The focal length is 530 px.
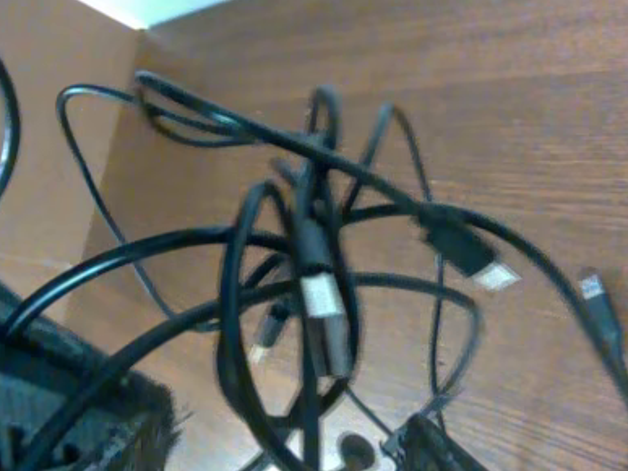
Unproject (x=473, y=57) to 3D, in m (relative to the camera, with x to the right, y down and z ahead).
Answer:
(0.128, -0.144, 0.436)

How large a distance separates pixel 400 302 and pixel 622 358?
0.160 m

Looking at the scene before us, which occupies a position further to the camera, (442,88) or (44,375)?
(442,88)

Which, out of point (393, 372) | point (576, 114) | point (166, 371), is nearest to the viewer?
point (576, 114)

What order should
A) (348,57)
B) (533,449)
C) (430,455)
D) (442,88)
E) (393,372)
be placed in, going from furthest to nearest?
(348,57)
(442,88)
(393,372)
(533,449)
(430,455)

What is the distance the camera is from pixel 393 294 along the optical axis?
17.11 inches

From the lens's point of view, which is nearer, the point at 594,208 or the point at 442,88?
the point at 594,208

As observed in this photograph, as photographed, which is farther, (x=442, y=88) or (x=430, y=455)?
(x=442, y=88)

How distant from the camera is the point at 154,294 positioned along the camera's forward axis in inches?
26.04

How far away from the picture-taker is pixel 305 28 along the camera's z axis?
591mm

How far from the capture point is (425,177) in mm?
438

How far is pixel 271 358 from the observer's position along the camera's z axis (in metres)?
0.513

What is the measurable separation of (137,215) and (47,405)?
709 millimetres

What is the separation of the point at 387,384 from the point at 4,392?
0.364 m

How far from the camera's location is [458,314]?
0.394 metres

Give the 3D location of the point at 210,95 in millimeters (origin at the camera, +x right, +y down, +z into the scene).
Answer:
(-139, -187, 698)

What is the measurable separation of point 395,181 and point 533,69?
0.135 metres

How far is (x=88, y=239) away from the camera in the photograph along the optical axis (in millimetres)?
859

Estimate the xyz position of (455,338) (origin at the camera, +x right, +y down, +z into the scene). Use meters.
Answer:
(0.103, 0.076, 0.392)

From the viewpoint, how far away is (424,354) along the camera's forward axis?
40.4 centimetres

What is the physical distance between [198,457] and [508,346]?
35.7 centimetres

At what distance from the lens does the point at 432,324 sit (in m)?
0.406
